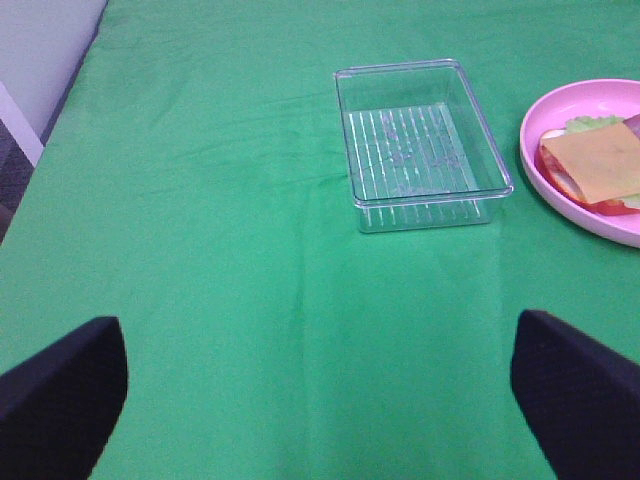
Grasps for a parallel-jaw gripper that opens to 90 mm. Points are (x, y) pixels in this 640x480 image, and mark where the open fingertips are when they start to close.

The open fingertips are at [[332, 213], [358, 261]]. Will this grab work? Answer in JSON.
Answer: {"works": false, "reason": "slips"}

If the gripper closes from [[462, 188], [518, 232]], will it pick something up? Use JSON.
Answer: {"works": true}

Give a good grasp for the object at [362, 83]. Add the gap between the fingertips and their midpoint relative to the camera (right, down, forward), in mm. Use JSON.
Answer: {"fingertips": [[445, 135], [502, 144]], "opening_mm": 54, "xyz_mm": [152, -77, 485]}

